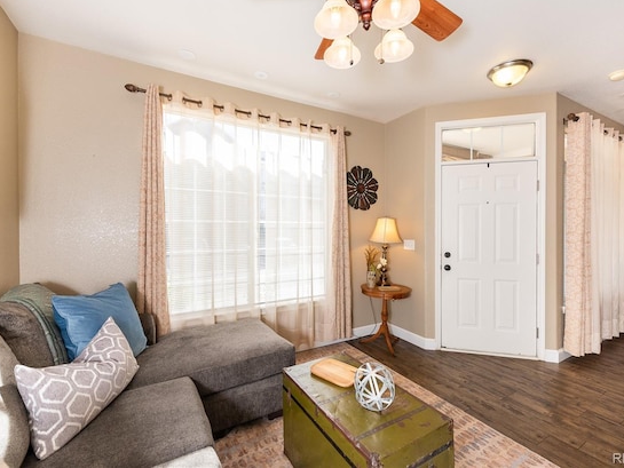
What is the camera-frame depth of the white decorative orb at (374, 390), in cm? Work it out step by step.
Opposite edges: (374, 362), (374, 412)
Physical size across the line of sight ≈ 22.6 cm
Size in the image = 412 − 362 = 50 px
Focal length ≈ 290 px
Depth = focal length × physical size / size in the image = 290 × 22.6 / 50 = 131.1 cm
